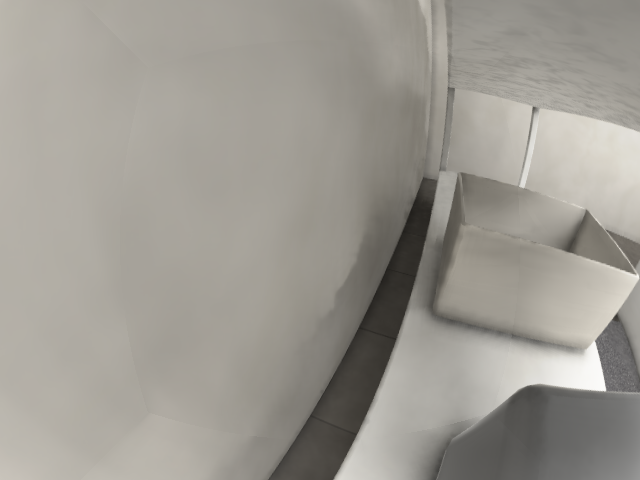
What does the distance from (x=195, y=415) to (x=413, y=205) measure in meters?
1.437

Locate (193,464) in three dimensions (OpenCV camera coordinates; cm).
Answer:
(-12.4, 22.1, 15.9)

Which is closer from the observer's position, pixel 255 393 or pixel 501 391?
pixel 255 393

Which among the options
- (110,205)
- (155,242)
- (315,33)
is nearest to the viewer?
(110,205)

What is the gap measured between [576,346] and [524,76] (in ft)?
1.738

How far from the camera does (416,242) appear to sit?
3.538ft

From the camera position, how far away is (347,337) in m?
0.609

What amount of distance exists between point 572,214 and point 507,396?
496 millimetres

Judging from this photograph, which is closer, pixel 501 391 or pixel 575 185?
pixel 501 391

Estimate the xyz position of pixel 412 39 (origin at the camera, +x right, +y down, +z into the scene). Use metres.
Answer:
(0.303, -0.657, 0.614)

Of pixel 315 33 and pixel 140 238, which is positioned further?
pixel 315 33

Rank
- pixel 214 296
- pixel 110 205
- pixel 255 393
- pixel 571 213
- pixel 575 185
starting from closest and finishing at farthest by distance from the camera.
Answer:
pixel 110 205 → pixel 214 296 → pixel 255 393 → pixel 571 213 → pixel 575 185

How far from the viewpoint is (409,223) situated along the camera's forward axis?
4.008 ft

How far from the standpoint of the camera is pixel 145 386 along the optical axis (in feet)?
0.381

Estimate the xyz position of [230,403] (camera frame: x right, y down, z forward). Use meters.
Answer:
(-0.089, 0.162, 0.205)

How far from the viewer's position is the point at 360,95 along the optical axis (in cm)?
32.3

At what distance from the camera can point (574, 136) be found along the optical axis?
1.042m

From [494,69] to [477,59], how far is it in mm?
80

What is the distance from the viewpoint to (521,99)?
2.208 ft

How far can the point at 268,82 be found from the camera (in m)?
0.160

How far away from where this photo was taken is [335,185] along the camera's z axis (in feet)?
1.036

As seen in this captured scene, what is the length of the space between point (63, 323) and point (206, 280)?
98 millimetres

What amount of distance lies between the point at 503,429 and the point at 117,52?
1.118ft
